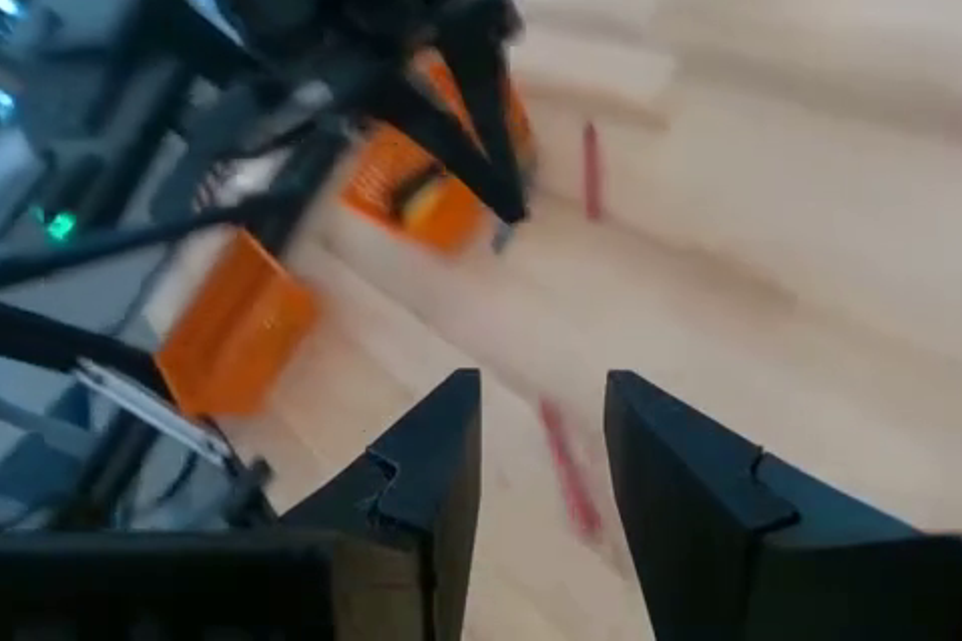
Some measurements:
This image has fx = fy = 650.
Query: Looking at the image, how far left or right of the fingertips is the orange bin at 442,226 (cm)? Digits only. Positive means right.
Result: -5
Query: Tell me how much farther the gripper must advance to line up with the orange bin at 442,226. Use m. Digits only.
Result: 0.40
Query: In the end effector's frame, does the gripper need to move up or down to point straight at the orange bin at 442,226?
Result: down
